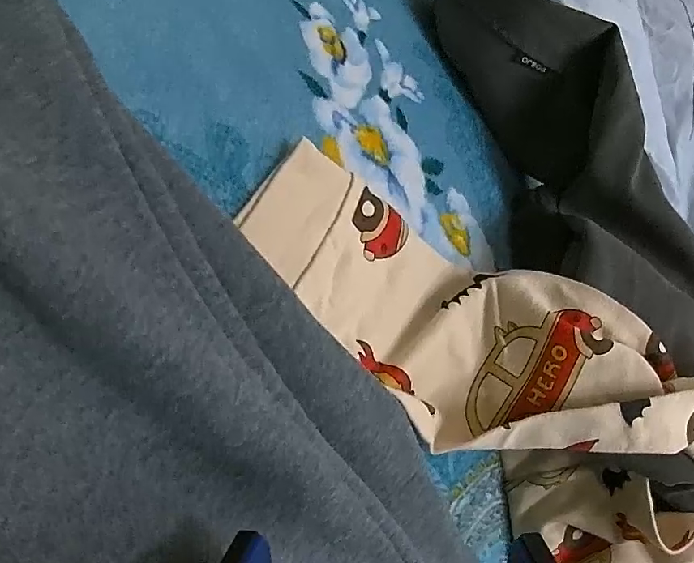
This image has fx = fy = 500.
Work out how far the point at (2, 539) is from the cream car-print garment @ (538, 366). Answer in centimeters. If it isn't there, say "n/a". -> 23.3
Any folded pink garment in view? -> no
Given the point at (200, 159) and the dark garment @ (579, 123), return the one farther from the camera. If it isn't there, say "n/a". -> dark garment @ (579, 123)
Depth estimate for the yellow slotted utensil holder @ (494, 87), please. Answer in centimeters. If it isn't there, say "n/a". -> n/a
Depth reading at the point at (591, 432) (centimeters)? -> 21.3
